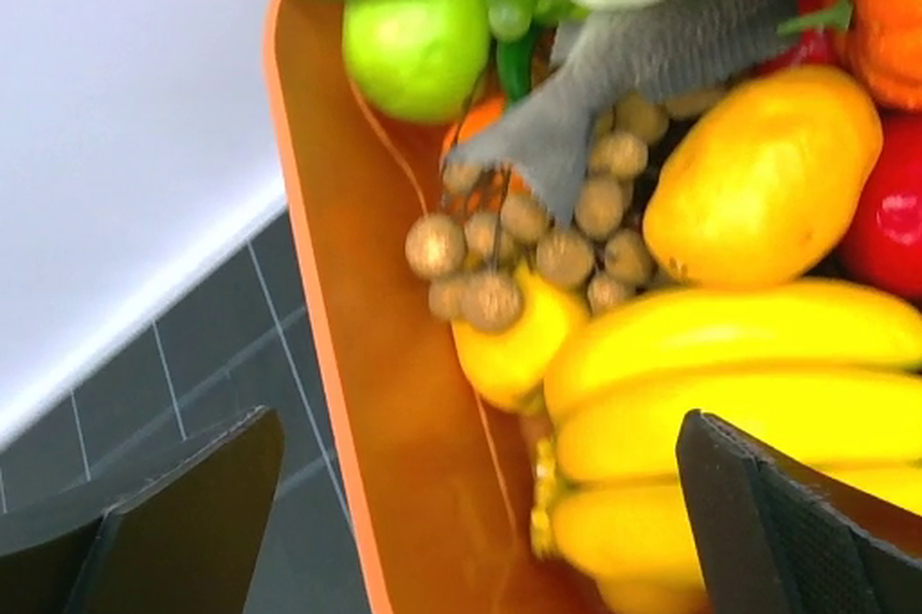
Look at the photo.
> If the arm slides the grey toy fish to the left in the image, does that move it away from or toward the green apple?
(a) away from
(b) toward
b
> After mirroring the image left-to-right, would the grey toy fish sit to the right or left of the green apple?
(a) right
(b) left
b
